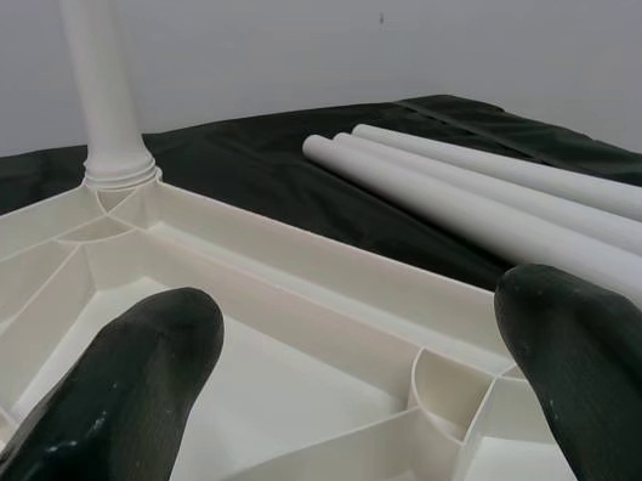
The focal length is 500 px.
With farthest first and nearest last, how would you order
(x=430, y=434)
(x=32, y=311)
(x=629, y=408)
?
1. (x=32, y=311)
2. (x=430, y=434)
3. (x=629, y=408)

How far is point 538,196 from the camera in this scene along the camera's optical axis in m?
0.347

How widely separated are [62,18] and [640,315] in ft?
1.076

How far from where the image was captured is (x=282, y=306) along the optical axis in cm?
25.0

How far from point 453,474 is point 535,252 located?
0.169 meters

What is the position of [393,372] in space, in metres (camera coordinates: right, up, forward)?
(0.032, -0.057, 0.217)

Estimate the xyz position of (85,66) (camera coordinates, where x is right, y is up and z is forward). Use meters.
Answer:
(-0.147, 0.109, 0.301)

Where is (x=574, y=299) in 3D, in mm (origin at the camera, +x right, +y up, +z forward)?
(41, -10, 80)

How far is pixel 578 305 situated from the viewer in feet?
0.258

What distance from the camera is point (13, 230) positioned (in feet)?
0.932

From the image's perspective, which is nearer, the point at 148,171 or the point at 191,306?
the point at 191,306

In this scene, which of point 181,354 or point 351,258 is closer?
point 181,354

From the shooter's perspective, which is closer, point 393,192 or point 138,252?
point 138,252

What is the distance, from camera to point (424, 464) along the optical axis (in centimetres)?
18.1

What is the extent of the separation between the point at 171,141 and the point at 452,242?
1.051 ft

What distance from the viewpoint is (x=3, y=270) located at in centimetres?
25.7

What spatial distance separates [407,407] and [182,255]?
5.65 inches

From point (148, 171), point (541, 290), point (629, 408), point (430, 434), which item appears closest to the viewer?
point (629, 408)

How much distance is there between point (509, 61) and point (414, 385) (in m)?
0.742

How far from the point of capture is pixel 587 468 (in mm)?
76

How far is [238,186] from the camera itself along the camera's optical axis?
0.419 m

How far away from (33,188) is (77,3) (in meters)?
0.192

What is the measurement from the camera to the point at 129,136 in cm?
33.6
